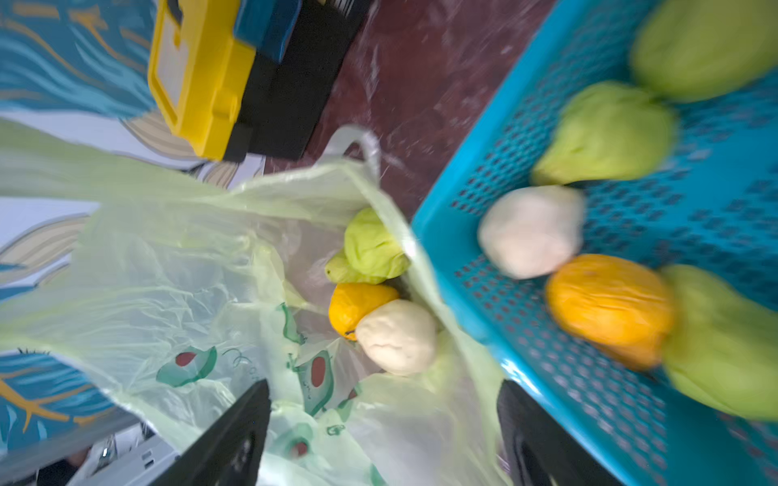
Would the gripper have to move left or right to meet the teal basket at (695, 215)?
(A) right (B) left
A
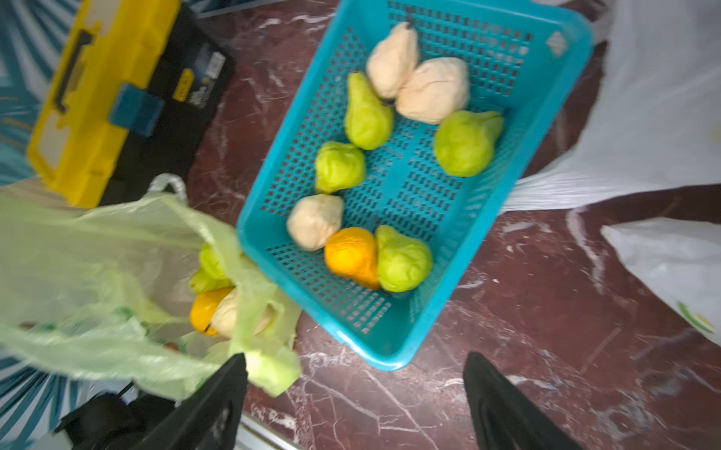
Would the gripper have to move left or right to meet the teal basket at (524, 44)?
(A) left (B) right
B
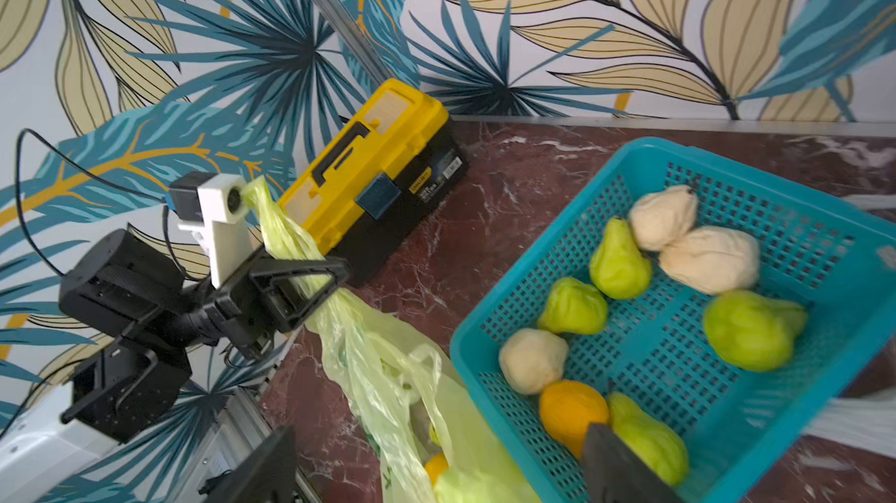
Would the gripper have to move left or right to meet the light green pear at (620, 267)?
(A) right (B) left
A
